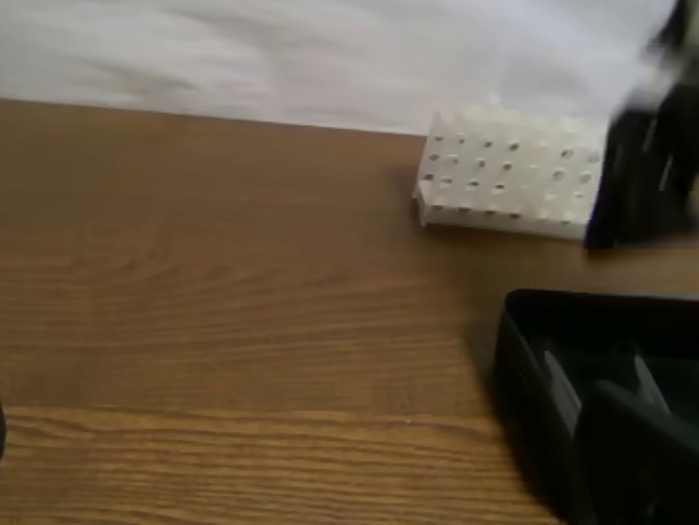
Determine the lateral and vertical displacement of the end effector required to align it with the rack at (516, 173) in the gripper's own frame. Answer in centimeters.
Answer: 17.6 centimeters to the right, 11.7 centimeters down
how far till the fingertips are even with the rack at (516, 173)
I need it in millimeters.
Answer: 369 millimeters
